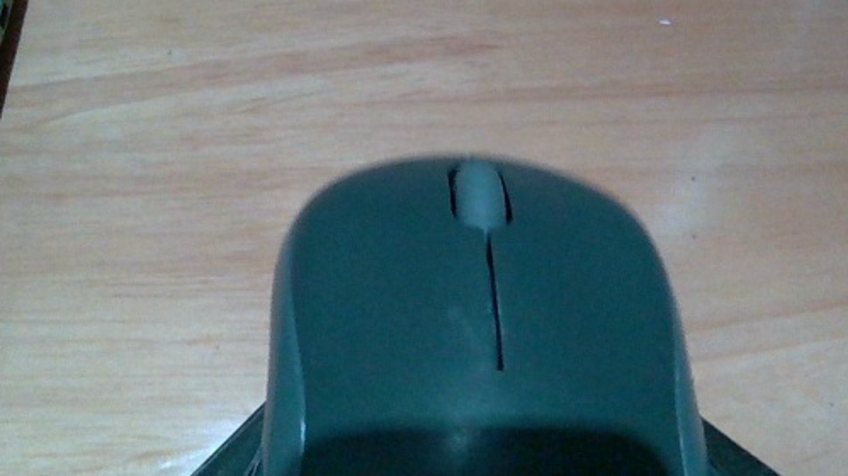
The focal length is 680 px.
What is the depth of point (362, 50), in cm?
19.4
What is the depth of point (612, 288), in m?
0.089
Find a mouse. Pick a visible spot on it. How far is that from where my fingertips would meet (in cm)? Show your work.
Where the fingertips would meet: at (463, 418), depth ≈ 10.0 cm
Mouse: at (486, 413), depth ≈ 7.5 cm
Forward = object depth − fingertip depth = 7.5 − 10.0 = -2.5 cm
Right of the fingertips ≈ 0.1 cm
Down from the fingertips ≈ -0.6 cm
Distance = √(forward² + right² + down²) = √((-2.5)² + 0.1² + (-0.6)²) = 2.6 cm
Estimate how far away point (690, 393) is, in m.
0.083
